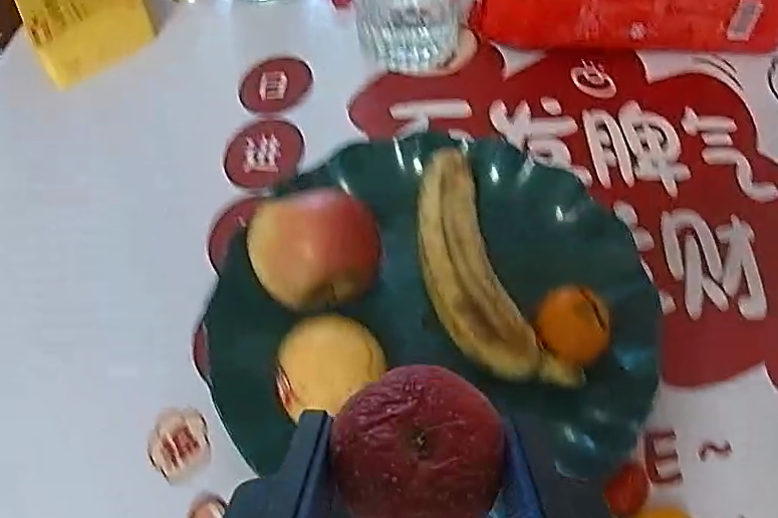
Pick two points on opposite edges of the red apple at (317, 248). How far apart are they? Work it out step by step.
Real span ≈ 6.6 cm
Opposite edges: (251, 261), (379, 236)
Span in the image = √((379 - 251)² + (261 - 236)²) = 130 px
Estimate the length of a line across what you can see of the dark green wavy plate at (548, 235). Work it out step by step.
Real span ≈ 22.7 cm
Opposite edges: (314, 167), (657, 378)
Span in the image = √((657 - 314)² + (378 - 167)²) = 403 px
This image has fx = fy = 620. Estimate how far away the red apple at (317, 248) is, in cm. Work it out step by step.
Distance = focal length · real span / span in the image = 620 · 6.6 / 130 = 31.5 cm
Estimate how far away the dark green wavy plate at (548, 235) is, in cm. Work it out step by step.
Distance = focal length · real span / span in the image = 620 · 22.7 / 403 = 34.9 cm
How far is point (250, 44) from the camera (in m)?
0.46
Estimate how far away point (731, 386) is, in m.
0.32
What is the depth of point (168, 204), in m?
0.38
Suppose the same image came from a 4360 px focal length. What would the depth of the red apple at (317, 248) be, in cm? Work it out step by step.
Distance = focal length · real span / span in the image = 4360 · 6.6 / 130 = 221.4 cm
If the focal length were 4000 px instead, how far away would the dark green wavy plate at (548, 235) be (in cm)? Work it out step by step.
Distance = focal length · real span / span in the image = 4000 · 22.7 / 403 = 225.3 cm
